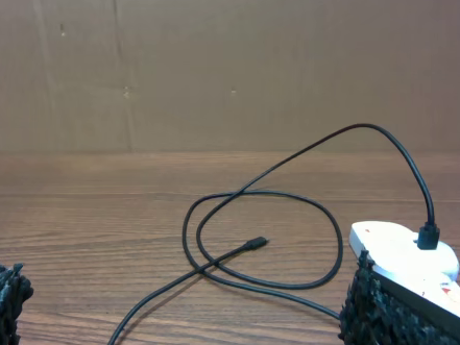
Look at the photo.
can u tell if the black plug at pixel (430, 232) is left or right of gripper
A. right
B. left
A.
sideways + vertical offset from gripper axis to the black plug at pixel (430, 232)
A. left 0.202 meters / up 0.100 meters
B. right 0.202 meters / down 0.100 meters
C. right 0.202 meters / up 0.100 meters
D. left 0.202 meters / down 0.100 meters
B.
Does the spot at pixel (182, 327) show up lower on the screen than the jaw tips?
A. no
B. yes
B.
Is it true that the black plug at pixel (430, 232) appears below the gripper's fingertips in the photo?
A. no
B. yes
A.
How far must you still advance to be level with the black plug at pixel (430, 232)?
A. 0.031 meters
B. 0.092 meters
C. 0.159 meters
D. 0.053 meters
C.
